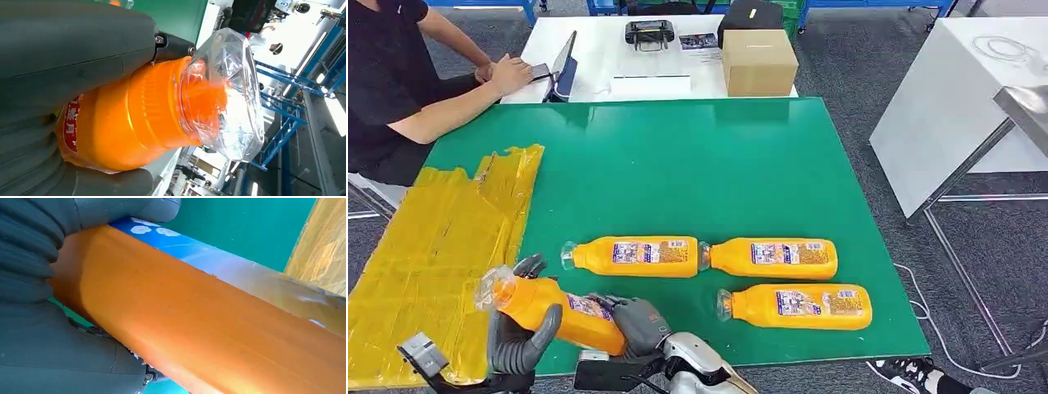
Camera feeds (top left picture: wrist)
Give me the range from the camera to the point at (255,29).
Answer:
1.78 metres
